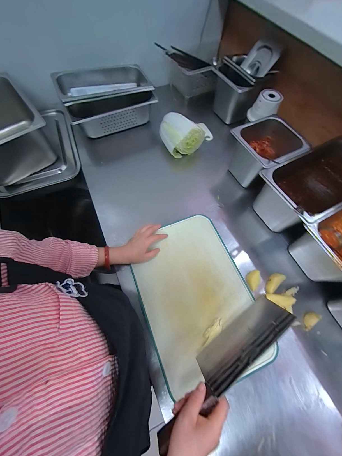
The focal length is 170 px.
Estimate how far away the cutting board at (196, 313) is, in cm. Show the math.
Edges: (202, 215), (174, 400)
True size ~ 49.5 cm
Apparent size = sqrt((202 - 174)**2 + (400 - 215)**2) = 187 px
Distance = focal length * true size / apparent size = 170 * 49.5 / 187 = 45.0 cm
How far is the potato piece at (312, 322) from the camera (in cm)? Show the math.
Edges: (304, 328), (318, 314)
True size ~ 5.0 cm
Apparent size = sqrt((318 - 304)**2 + (328 - 314)**2) = 20 px
Distance = focal length * true size / apparent size = 170 * 5.0 / 20 = 42.5 cm
